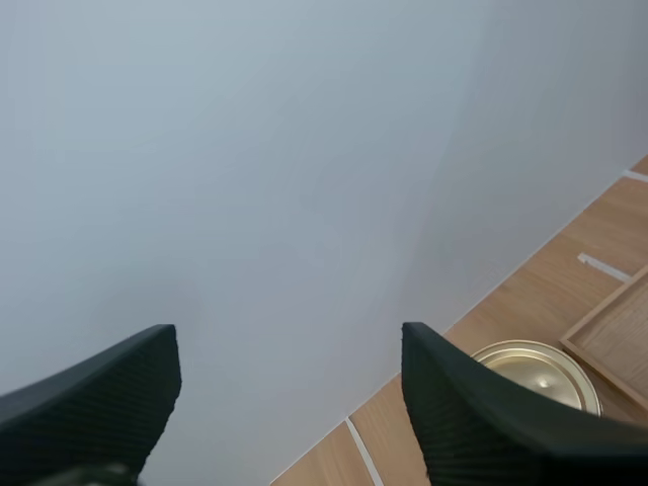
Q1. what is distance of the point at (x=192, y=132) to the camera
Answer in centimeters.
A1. The depth of the point at (x=192, y=132) is 36.8 centimetres.

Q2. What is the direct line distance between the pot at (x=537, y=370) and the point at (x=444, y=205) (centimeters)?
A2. Measured point to point, the pot at (x=537, y=370) and the point at (x=444, y=205) are 23.1 centimetres apart.

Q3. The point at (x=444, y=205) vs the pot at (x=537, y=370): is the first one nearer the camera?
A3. no

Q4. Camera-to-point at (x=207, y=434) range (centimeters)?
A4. The distance from the camera to the point at (x=207, y=434) comes out to 56.0 centimetres.

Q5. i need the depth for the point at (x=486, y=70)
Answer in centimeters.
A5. In this image, the depth of the point at (x=486, y=70) is roughly 47.1 centimetres.

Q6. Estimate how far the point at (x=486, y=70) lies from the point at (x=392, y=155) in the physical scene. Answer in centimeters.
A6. The straight-line distance between the point at (x=392, y=155) and the point at (x=486, y=70) is 15.3 centimetres.

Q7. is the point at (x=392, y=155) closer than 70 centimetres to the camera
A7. yes

